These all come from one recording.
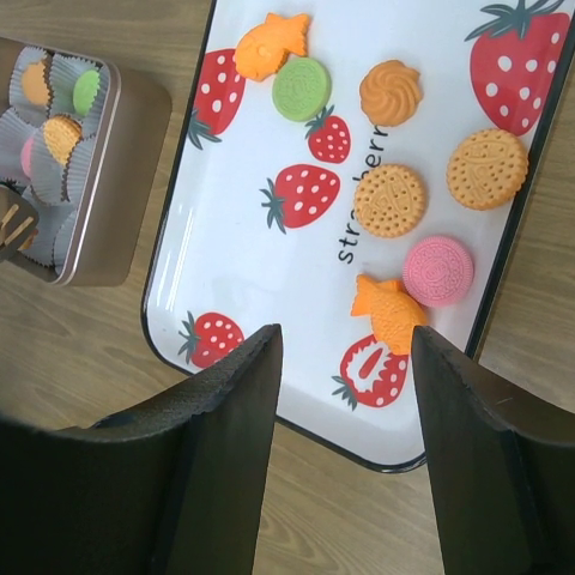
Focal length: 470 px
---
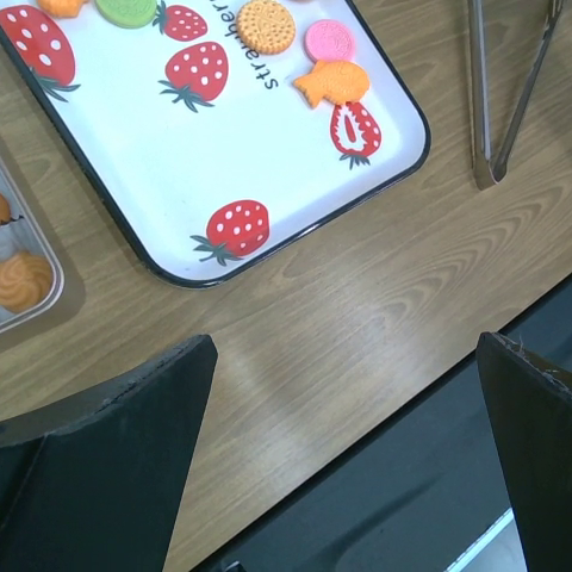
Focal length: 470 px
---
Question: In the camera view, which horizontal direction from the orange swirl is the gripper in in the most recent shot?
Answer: right

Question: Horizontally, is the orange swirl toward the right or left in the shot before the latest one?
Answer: right

